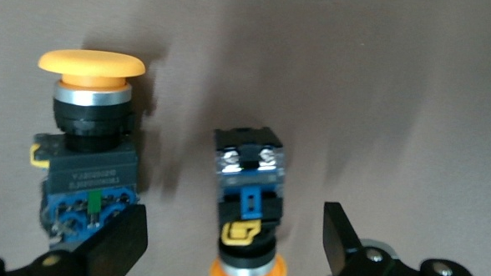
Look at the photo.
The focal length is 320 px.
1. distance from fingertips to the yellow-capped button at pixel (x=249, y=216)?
Close to 3.2 centimeters.
